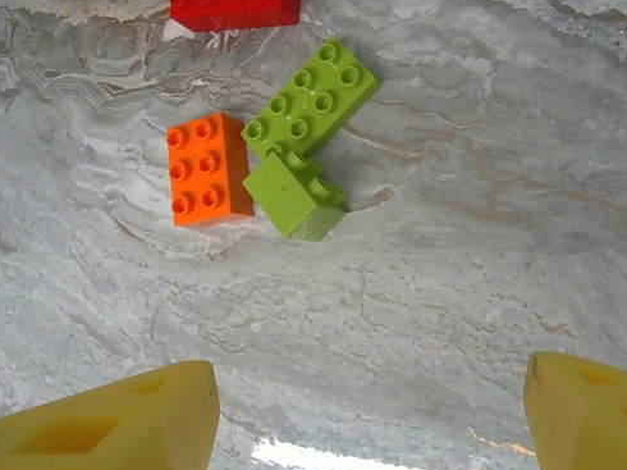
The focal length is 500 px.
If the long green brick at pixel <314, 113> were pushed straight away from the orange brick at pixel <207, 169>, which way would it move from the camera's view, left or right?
right
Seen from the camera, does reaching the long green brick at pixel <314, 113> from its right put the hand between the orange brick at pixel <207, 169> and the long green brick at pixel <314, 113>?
no
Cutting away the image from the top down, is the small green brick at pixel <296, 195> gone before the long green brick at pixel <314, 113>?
no
